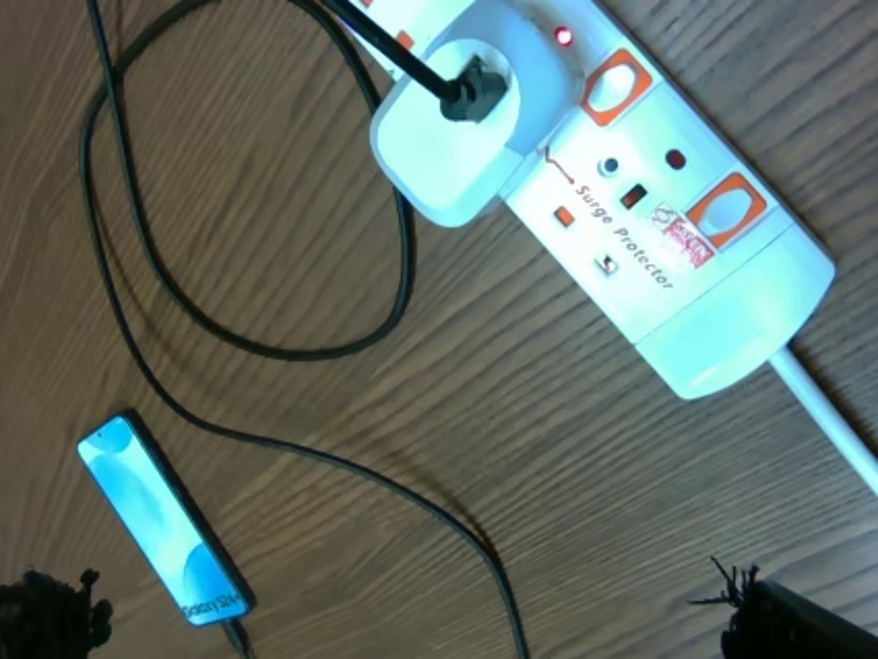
What forward distance along the gripper's pointing direction separates the fingertips from the phone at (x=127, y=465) in cm? about 30.8 cm
gripper to the phone: go left or go right? left
